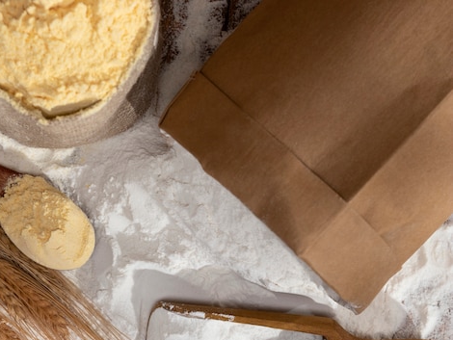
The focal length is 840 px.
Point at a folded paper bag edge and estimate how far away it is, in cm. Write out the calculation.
Pixel: (297, 202)
Opposite edges: (177, 96), (380, 287)
Size in pixels = sqrt((380 - 177)**2 + (287 - 96)**2) = 279 px
Actual size ~ 14.3 cm
Distance from the camera = focal length * actual size / size in pixels = 840 * 14.3 / 279 = 43.1 cm
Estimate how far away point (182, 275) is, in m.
0.514
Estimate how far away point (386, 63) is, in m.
0.415
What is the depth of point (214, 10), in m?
0.500
